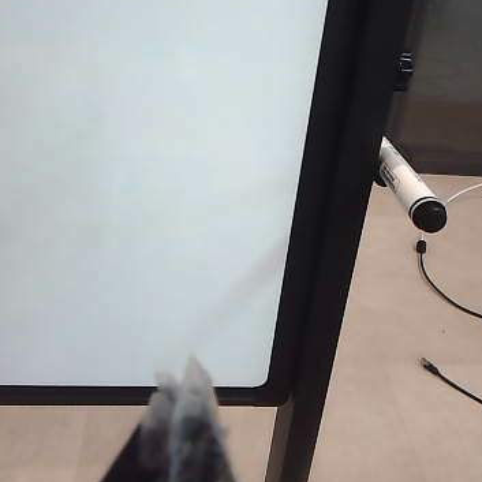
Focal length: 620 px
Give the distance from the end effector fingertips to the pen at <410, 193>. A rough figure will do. It measures 0.21 m.
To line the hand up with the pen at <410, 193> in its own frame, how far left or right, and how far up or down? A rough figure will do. Go 0.08 m right and 0.08 m down.
